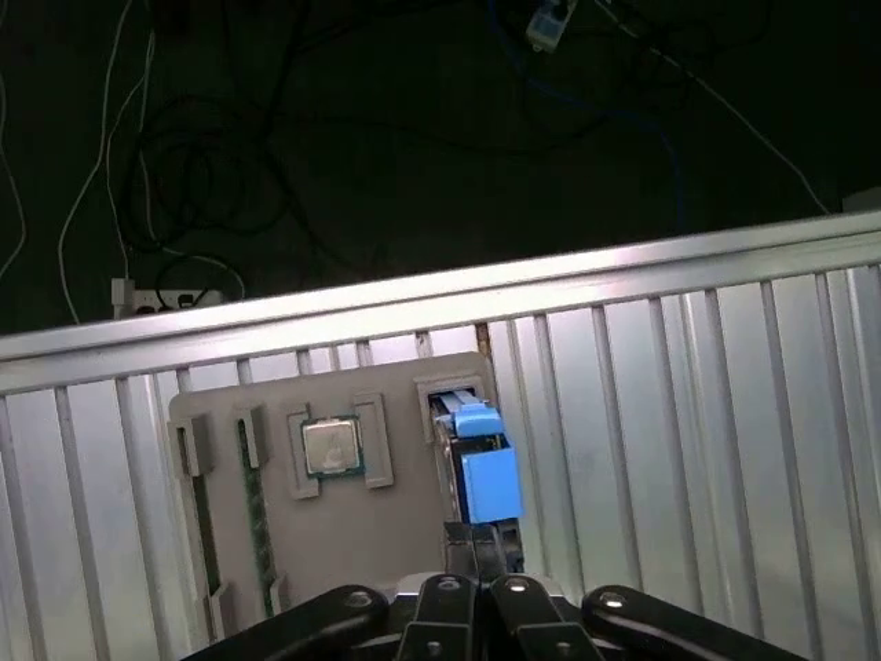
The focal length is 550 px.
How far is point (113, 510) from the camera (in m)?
0.35
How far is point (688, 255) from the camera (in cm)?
36.6
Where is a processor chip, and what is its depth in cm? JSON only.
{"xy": [332, 444], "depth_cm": 33.9}
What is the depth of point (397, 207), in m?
1.18
